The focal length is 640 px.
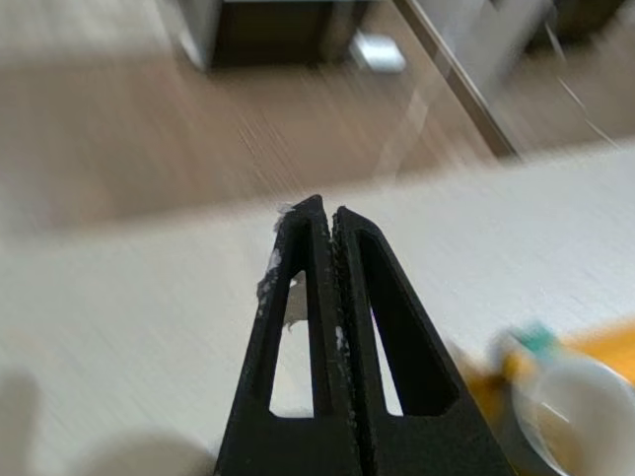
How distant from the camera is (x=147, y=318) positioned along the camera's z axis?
45.8 cm

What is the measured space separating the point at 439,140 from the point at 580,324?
1.423 metres

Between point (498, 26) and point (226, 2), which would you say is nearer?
point (226, 2)

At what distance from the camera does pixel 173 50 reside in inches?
72.36

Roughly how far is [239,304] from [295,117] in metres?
1.396

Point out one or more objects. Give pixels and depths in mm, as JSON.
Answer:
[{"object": "mug", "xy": [590, 427], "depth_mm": 439}]

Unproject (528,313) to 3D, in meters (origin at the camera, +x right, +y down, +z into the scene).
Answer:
(0.180, 0.066, 0.561)

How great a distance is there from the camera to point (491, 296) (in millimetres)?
560

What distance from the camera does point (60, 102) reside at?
1618 mm

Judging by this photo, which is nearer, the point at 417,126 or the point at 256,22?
the point at 256,22

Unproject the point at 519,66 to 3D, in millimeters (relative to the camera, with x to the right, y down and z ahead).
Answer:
(648, -555, 2125)

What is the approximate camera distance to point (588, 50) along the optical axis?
2312mm

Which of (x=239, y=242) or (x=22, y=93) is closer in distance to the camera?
(x=239, y=242)

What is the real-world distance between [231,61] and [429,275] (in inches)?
54.82

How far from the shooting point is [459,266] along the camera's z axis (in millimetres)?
569

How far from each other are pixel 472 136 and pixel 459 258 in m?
1.498

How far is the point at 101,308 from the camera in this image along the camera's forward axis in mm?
450

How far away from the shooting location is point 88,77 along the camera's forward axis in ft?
5.538
